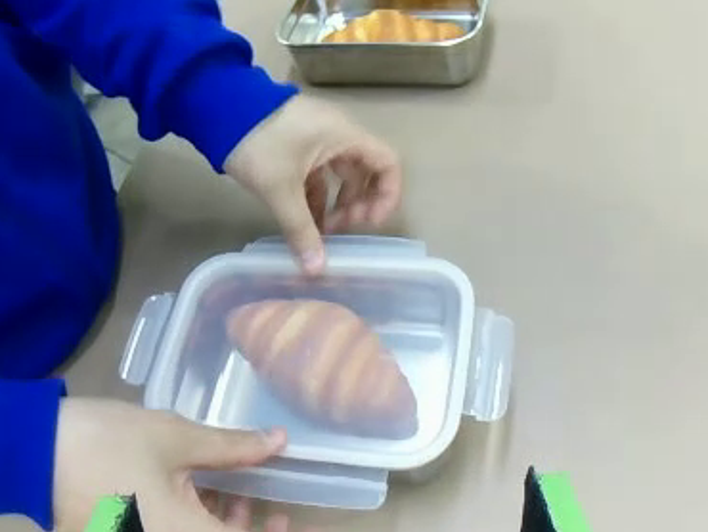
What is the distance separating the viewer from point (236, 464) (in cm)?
33.9

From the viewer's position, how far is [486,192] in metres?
0.520

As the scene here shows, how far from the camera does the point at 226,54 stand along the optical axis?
428mm

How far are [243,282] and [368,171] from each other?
0.109m

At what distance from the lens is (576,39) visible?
0.603 metres

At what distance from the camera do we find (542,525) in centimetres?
12.1

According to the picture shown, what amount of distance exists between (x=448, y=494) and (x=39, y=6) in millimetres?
417

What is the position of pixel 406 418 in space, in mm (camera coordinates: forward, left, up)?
(401, -31, -89)

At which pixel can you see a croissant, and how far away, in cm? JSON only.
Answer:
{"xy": [322, 366], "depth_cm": 38.7}

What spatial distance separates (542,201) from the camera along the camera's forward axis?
50.3 cm

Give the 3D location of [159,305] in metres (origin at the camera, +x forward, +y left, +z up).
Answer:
(0.473, 0.136, -0.027)

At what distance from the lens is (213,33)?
422 millimetres

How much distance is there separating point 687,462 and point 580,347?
0.103 meters

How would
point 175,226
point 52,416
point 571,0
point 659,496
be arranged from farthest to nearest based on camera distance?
point 571,0, point 175,226, point 659,496, point 52,416

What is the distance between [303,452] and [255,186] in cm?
16.5

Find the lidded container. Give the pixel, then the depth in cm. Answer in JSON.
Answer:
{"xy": [471, 366], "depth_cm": 39.4}

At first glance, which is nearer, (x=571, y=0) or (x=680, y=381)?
(x=680, y=381)

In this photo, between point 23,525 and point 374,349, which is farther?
point 23,525

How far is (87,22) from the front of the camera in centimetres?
41.8
